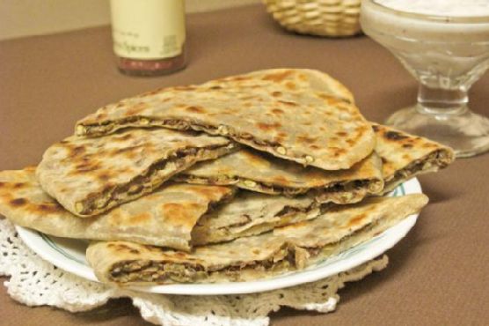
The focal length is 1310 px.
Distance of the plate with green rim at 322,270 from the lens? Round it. Looks like 65 centimeters.
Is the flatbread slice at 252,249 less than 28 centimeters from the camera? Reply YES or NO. NO.
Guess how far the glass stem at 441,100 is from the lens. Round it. That's 91 centimeters.
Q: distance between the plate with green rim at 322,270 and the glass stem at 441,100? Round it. Looks like 30 centimeters.
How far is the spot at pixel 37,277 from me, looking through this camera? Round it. It's 69 centimeters away.
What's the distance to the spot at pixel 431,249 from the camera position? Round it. The spot at pixel 431,249 sits about 73 centimeters away.
